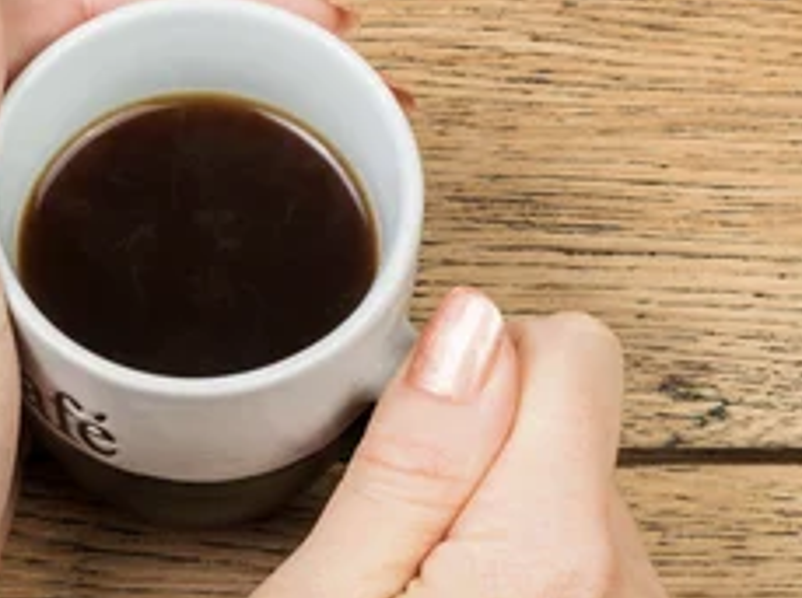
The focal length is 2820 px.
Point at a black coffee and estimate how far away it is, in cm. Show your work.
Pixel: (197, 239)
Opposite edges: (19, 239), (372, 236)
Span in pixels = √((372 - 19)² + (239 - 236)²) = 353 px
True span ≈ 6.8 cm
Distance = focal length × true span / span in pixels = 2820 × 6.8 / 353 = 54.3 cm
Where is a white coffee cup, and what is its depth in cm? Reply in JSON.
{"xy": [236, 410], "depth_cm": 50.4}
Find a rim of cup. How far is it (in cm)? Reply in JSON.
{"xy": [386, 236], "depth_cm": 53.2}
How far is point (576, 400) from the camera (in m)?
0.528
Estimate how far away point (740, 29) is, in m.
0.618
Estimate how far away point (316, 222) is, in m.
0.546
